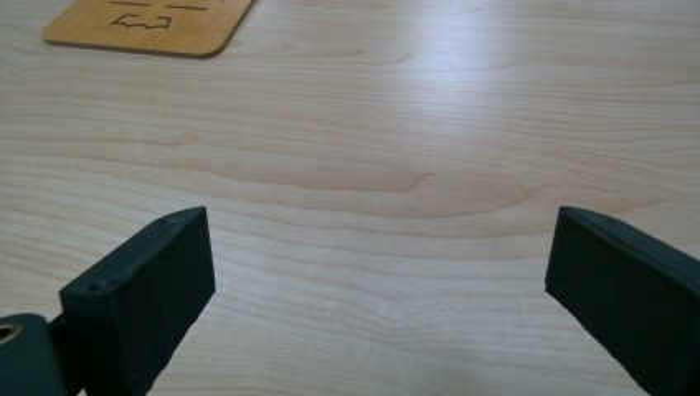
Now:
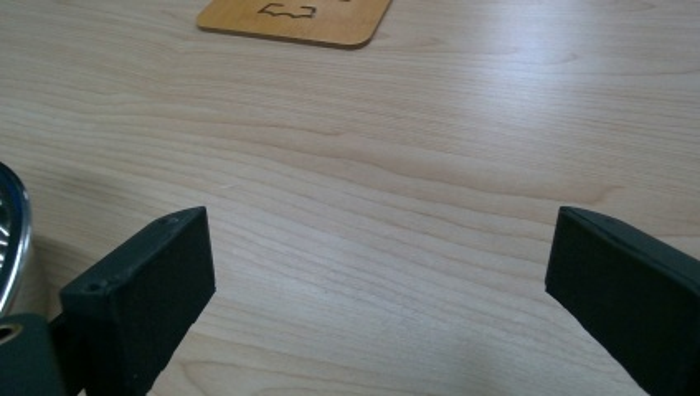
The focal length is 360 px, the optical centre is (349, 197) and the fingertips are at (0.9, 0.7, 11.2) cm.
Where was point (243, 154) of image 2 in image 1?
[79, 171]
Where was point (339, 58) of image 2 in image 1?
[190, 68]
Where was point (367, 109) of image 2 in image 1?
[211, 117]
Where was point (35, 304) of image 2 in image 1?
out of view
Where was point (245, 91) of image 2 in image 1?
[89, 106]
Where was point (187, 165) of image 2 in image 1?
[16, 188]
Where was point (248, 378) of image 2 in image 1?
out of view
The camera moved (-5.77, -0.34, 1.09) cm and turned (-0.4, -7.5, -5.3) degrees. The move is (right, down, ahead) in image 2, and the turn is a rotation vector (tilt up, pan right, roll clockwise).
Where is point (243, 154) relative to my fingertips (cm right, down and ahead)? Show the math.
Same point in image 1: (79, 171)
Lens distortion: small
Without the rotation = (79, 171) rotated by (0.4, 7.5, 5.3) degrees = (149, 150)
Shift in x = 149 - 243 = -94 px
Pixels from centre = 149 - 349 = -200 px
Depth = (focal length * move right - pixels from centre * move ahead) / shift = (360 * (-5.77) - (-200) * 1.09) / (-94) = (-2077.2 - (-218)) / (-94) = -1859.2 / (-94) = 19.8 cm
Right of the camera = (x - centre x) * depth / focal length = (243 - 349) * 19.8 / 360 = -5.8 cm
Down from the camera = (y - centre y) * depth / focal length = (154 - 197) * 19.8 / 360 = -2.4 cm
From the fingertips = (right, down, depth) - fingertips = (-5.8, -2.4, 19.8) - (0.9, 0.7, 11.2) = (-6.7, -3.1, 8.6) cm
Would closing now pinch that exact spot? no
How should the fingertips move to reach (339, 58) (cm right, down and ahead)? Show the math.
Same point in image 1: (190, 68)
Lens distortion: small
Without the rotation = (190, 68) rotated by (0.4, 7.5, 5.3) degrees = (255, 60)
Shift in x = 255 - 339 = -84 px
Pixels from centre = 255 - 349 = -94 px
Depth = (focal length * move right - pixels from centre * move ahead) / shift = (360 * (-5.77) - (-94) * 1.09) / (-84) = (-2077.2 - (-102.46)) / (-84) = -1974.74 / (-84) = 23.5 cm
Right of the camera = (x - centre x) * depth / focal length = (339 - 349) * 23.5 / 360 = -0.7 cm
Down from the camera = (y - centre y) * depth / focal length = (58 - 197) * 23.5 / 360 = -9.1 cm
From the fingertips = (right, down, depth) - fingertips = (-0.7, -9.1, 23.5) - (0.9, 0.7, 11.2) = (-1.6, -9.8, 12.3) cm
Would closing now pinch that exact spot? no
